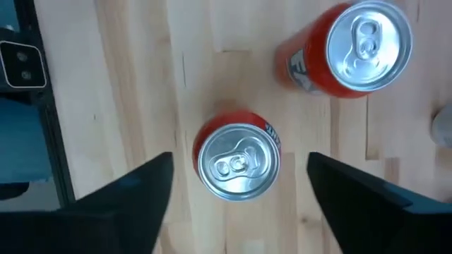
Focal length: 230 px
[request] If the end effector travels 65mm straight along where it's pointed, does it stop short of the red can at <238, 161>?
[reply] no
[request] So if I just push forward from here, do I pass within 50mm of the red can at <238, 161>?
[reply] yes
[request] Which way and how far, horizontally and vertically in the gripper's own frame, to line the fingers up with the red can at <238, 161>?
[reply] left by 1mm and down by 22mm
